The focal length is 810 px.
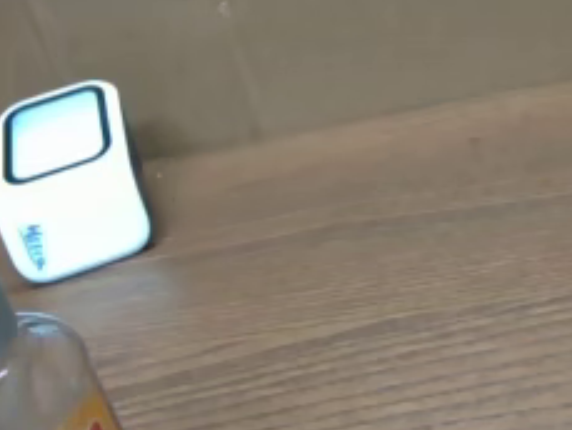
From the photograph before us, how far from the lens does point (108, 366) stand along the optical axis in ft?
1.49

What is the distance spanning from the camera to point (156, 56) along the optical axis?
2.106 feet

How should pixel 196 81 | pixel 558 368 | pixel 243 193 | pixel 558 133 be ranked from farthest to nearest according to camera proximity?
pixel 196 81, pixel 243 193, pixel 558 133, pixel 558 368

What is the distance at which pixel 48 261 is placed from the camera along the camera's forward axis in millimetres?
539

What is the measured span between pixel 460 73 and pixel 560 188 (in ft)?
0.55

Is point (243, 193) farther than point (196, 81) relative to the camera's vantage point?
No

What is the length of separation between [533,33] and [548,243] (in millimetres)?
218

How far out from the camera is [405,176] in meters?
0.54

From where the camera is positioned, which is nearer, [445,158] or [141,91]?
[445,158]

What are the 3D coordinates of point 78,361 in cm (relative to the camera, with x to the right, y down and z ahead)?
(-5.9, 4.2, 24.6)

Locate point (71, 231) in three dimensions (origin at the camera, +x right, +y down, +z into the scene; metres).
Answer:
(-0.134, 0.009, 0.532)

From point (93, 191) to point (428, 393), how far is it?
263mm

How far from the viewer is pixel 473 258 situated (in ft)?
1.44

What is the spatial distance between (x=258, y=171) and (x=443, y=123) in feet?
0.47

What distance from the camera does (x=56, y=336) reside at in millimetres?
243

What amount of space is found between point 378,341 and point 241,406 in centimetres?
7.2

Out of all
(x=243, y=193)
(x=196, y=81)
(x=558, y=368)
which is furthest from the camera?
(x=196, y=81)

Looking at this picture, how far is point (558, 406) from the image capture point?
333 mm

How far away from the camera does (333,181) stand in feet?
1.85

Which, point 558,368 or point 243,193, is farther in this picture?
point 243,193

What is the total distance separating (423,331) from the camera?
39.9 cm

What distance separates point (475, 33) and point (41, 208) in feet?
1.07

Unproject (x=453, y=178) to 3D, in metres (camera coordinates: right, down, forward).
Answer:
(0.109, -0.024, 0.516)
